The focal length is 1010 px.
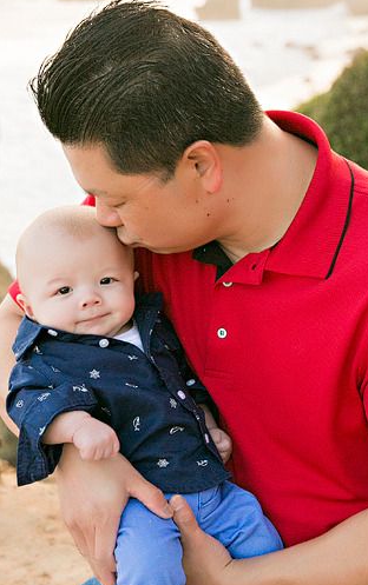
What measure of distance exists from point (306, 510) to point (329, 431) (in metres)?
0.20

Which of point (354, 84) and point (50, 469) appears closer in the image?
point (50, 469)

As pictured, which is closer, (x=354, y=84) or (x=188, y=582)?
(x=188, y=582)

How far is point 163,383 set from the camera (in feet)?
7.22

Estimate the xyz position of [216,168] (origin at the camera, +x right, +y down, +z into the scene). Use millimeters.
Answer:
(65, -249, 2065)

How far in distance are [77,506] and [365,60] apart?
7070 mm

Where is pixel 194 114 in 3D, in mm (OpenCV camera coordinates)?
(19, -350, 2024)

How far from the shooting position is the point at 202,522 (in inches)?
85.4

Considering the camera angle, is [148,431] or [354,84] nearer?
[148,431]

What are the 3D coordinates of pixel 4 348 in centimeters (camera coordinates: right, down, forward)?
(-44, 14, 248)

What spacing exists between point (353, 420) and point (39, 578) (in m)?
2.28

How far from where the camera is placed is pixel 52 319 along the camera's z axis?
86.9 inches

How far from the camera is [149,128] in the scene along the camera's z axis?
1994 mm

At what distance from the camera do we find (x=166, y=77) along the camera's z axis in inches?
79.1

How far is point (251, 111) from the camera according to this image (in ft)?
6.96

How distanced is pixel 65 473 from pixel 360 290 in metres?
0.73

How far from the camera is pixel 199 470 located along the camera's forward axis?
2.15 m

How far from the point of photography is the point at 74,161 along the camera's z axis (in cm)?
207

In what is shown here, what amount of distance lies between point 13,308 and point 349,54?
7214mm

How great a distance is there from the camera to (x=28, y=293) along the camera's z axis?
7.29 feet

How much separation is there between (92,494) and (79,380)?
0.24 meters
